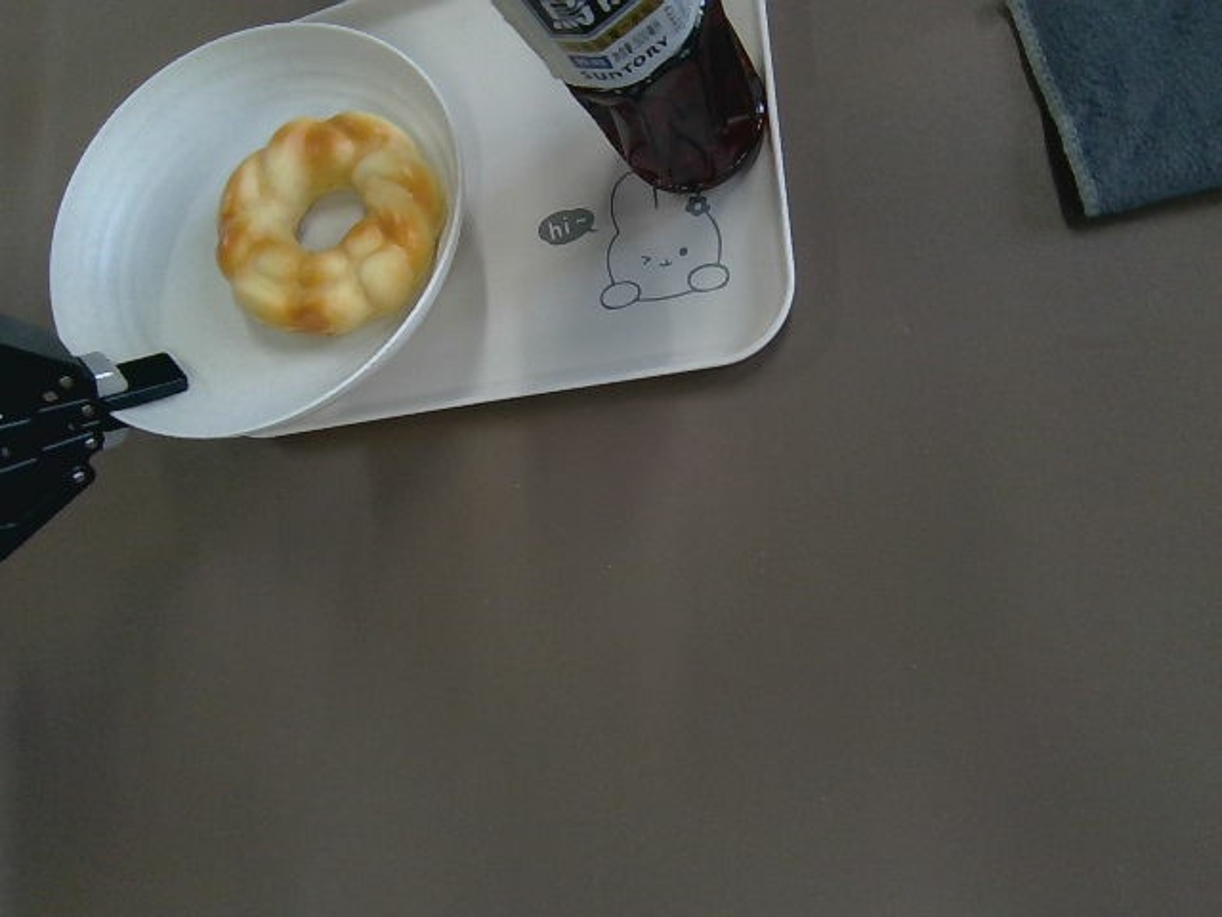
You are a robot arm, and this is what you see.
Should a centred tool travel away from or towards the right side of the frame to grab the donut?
away from
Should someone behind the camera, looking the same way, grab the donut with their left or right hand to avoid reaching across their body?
left
